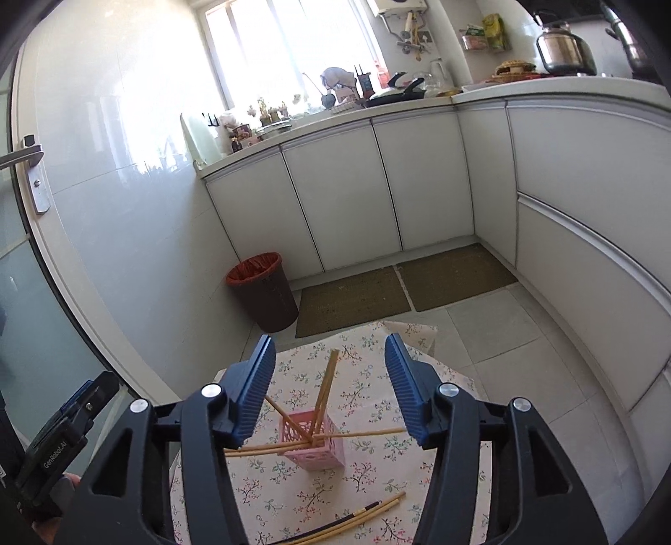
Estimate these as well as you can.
Question: Is point [529, 317] located more distant from the camera compared to point [132, 195]?
Answer: yes

Question: Check: point [512, 333] nearer than 1 m to camera?
Answer: yes

Question: camera distance: point [432, 321] less than point [285, 375]?
Answer: no

Question: Checking: how far is point [223, 395] from my camera right now? Tell me briefly.
Answer: Looks like 0.075 m.

Question: For this image, determine the depth of point [378, 240]. Answer in a sentence.
Answer: It's 1.218 m away.

Question: dist point [432, 321] to point [132, 195]? Tell me briefly.
Answer: approx 1.139 m

Question: Calculate the distance from point [378, 240] to point [512, 333]. Answer in a sentence.
Answer: That's roughly 0.741 m.

Question: So how far is point [285, 375] from point [223, 395]? Tell me briefly.
Answer: Around 0.517 m.

